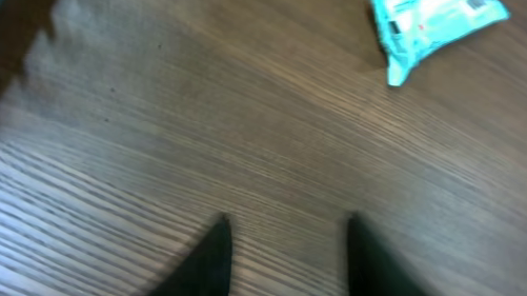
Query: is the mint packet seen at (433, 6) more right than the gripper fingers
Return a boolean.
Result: true
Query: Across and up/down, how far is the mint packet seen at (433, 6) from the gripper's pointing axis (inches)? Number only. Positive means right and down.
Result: [4.3, -1.1]
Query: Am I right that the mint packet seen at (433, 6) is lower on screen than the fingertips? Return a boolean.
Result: false
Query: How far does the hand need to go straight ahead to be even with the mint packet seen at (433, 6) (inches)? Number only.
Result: 7.9
